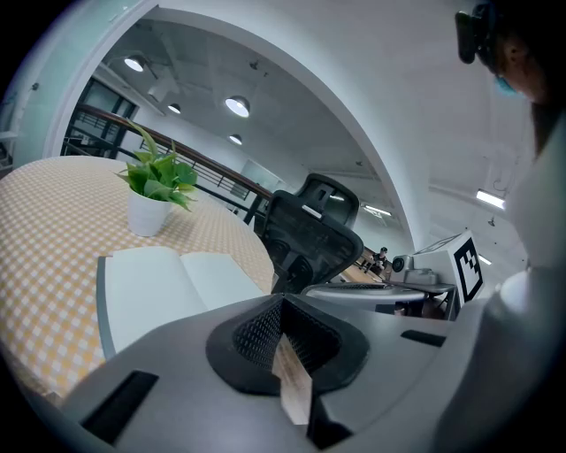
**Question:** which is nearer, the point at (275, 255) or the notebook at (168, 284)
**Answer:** Pretty sure it's the notebook at (168, 284).

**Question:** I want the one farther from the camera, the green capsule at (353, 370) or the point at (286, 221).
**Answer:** I'd need a view that shows the green capsule, and this one doesn't.

